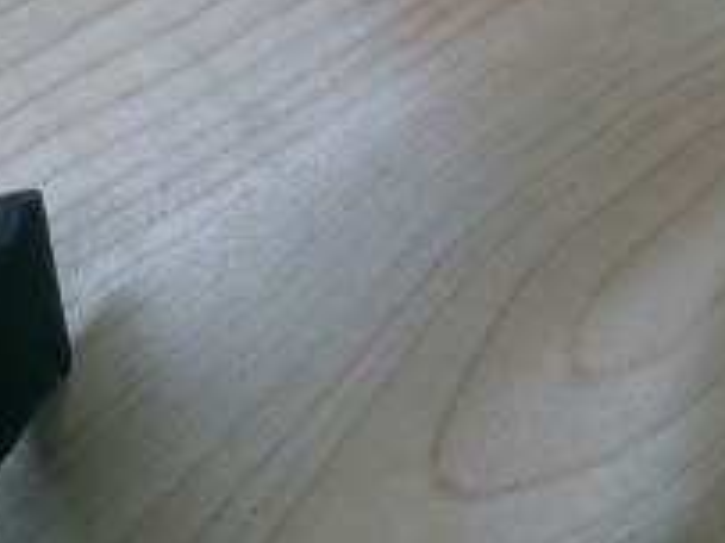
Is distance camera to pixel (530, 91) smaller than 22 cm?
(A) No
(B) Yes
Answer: B
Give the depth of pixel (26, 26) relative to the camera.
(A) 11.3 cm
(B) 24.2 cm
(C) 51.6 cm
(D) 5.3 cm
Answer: A
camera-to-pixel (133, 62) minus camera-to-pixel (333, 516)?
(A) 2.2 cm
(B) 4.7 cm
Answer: A
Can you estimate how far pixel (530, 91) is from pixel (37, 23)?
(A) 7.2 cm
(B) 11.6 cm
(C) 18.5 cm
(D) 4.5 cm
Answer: A
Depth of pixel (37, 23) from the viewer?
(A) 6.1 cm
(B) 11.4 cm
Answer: B
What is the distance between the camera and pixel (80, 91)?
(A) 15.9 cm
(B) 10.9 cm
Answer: B
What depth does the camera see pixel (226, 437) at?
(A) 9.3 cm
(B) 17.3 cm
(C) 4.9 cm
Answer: A
